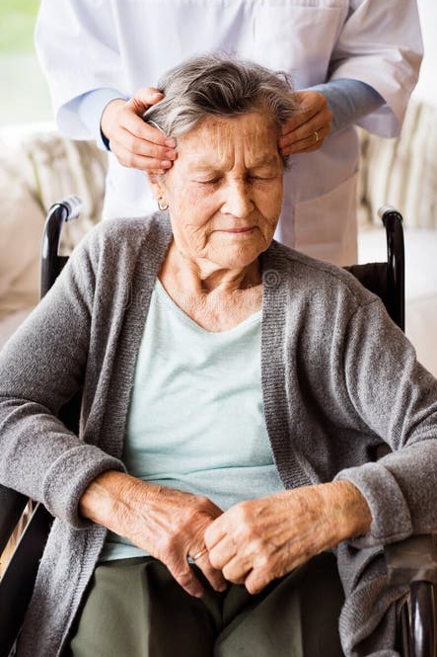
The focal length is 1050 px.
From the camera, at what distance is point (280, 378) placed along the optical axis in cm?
159

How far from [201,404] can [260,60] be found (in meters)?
0.63

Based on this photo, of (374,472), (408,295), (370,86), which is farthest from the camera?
(408,295)

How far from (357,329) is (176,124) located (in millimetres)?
407

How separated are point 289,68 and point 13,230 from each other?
119 cm

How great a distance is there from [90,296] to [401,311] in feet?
1.75

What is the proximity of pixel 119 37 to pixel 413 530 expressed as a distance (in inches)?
39.0

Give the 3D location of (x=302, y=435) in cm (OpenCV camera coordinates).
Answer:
(13, 16, 160)

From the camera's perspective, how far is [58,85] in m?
1.87

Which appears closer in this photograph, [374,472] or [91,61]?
[374,472]

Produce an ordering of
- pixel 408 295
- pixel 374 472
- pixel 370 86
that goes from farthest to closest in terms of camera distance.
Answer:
pixel 408 295 → pixel 370 86 → pixel 374 472

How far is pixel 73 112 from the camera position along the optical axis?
75.8 inches

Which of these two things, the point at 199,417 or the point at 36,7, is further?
the point at 36,7

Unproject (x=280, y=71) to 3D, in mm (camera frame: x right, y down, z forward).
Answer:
(102, -422, 1718)

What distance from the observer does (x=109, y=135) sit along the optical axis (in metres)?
1.68

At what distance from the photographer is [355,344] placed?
1.58 m

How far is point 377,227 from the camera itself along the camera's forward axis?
11.2 feet

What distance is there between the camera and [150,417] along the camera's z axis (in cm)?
162

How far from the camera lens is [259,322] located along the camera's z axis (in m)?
1.62

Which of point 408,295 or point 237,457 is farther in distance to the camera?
point 408,295

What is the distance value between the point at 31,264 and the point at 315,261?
4.31 feet

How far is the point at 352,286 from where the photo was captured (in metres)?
1.64

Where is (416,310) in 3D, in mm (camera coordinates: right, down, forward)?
(572, -51, 3034)
